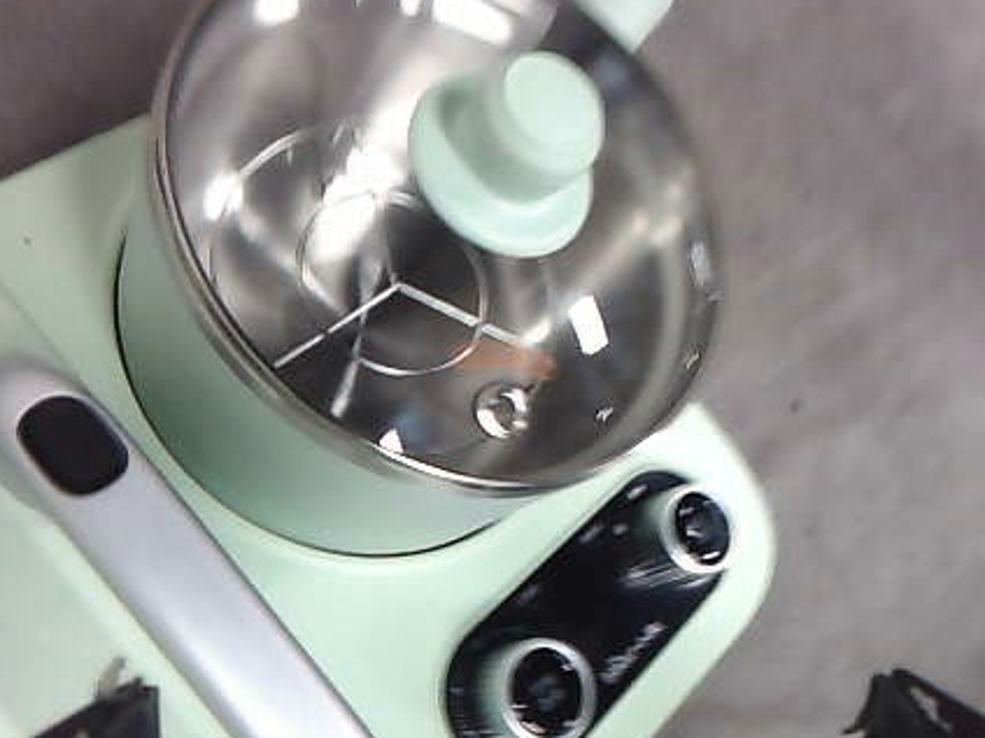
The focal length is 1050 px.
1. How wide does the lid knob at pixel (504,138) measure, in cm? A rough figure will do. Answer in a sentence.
A grasp on the lid knob at pixel (504,138) requires a jaw opening of about 4 cm.
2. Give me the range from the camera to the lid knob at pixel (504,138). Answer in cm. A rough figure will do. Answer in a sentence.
The z-distance from the camera to the lid knob at pixel (504,138) is 24 cm.
